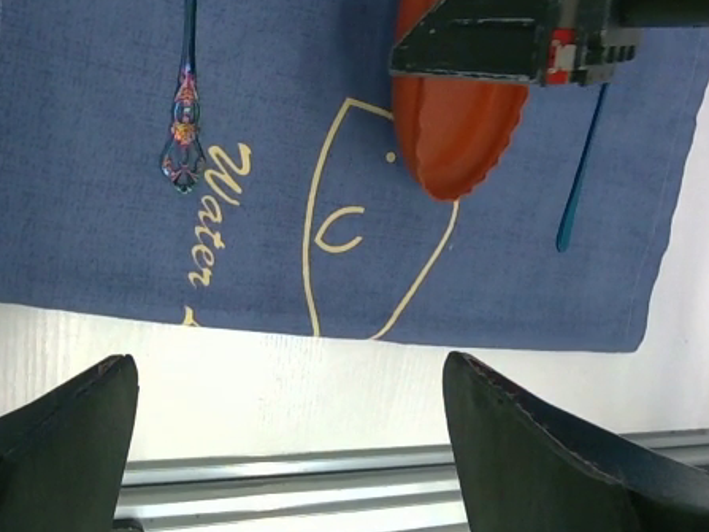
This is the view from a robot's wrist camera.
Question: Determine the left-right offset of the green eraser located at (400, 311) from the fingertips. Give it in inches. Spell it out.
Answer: No green eraser visible.

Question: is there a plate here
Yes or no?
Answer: Yes.

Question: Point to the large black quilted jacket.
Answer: Not in view.

